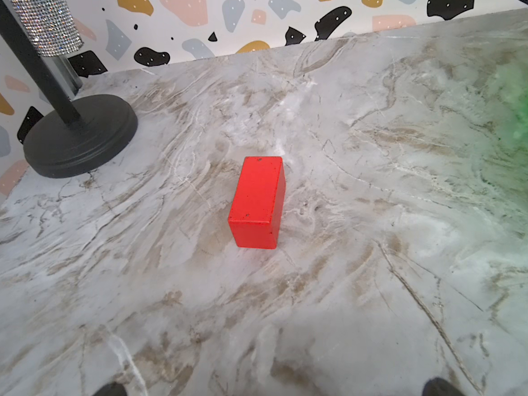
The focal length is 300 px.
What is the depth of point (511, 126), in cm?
24.5
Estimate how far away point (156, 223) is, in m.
0.238
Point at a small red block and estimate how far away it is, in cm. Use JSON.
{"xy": [257, 206], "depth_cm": 19.5}
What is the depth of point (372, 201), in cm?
22.1
